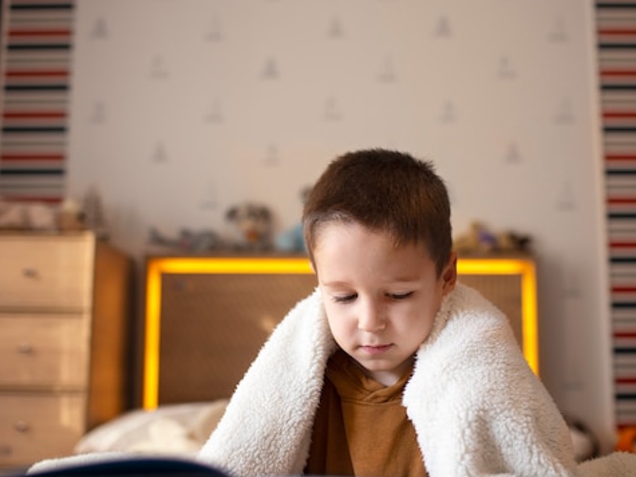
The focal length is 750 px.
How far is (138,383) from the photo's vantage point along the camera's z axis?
3.13 metres

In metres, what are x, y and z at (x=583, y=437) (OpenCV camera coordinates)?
(0.98, 0.73, 2.75)

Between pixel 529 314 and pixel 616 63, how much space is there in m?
1.23

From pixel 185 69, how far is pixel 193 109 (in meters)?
0.19

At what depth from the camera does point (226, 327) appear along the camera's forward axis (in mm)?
3033

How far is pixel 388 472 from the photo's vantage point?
105 cm

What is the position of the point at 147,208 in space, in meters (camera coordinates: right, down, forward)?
(-0.75, -0.13, 3.33)

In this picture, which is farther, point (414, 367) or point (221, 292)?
point (221, 292)

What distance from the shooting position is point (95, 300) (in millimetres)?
2711

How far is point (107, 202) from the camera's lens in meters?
3.33

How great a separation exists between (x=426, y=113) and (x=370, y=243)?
8.16 feet

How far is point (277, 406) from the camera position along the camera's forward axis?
3.33 ft

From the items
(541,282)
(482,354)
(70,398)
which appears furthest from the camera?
(541,282)

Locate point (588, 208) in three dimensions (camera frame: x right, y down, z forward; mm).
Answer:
(1193, -133, 3301)

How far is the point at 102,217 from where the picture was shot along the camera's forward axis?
130 inches

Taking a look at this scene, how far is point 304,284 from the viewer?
3.07m

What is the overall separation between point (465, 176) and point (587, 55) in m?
0.78

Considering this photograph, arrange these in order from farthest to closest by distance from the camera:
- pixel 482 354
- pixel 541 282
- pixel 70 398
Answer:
pixel 541 282
pixel 70 398
pixel 482 354

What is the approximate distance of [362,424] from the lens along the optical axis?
3.57 ft

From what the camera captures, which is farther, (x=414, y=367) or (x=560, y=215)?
(x=560, y=215)

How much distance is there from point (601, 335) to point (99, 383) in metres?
2.09

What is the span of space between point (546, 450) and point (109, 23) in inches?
120
